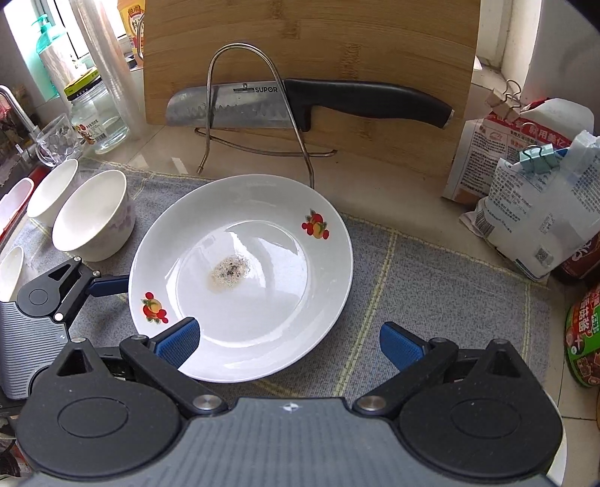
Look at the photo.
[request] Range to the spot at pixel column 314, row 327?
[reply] 17.5 centimeters
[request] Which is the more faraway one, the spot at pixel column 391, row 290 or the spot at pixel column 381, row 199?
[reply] The spot at pixel column 381, row 199
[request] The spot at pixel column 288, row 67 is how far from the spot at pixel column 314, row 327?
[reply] 20.7 centimeters
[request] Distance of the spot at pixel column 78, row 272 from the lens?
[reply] 19.6 centimeters
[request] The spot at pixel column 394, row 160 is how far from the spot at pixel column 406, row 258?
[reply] 8.2 centimeters
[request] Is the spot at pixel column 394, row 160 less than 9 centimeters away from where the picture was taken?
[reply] No
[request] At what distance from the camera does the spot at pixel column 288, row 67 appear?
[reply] 19.6 centimeters
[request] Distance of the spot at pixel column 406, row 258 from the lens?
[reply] 22.2 centimeters
